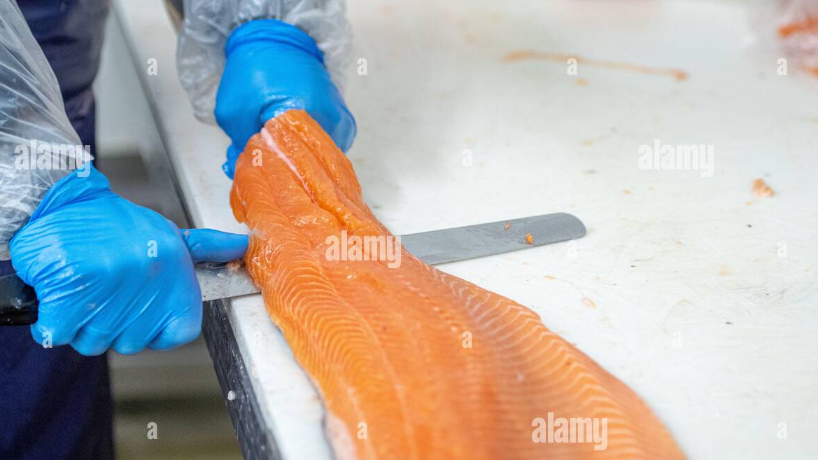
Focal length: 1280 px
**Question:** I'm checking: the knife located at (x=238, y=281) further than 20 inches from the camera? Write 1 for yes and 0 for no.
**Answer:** 1

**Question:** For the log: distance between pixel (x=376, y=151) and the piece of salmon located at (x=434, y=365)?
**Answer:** The distance separating pixel (x=376, y=151) and the piece of salmon located at (x=434, y=365) is roughly 13.8 inches.

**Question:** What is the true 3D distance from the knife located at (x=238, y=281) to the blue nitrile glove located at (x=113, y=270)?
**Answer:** The actual distance between the knife located at (x=238, y=281) and the blue nitrile glove located at (x=113, y=270) is close to 4.1 inches.

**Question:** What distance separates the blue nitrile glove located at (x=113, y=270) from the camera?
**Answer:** The distance between the lens and the blue nitrile glove located at (x=113, y=270) is 30.3 inches.

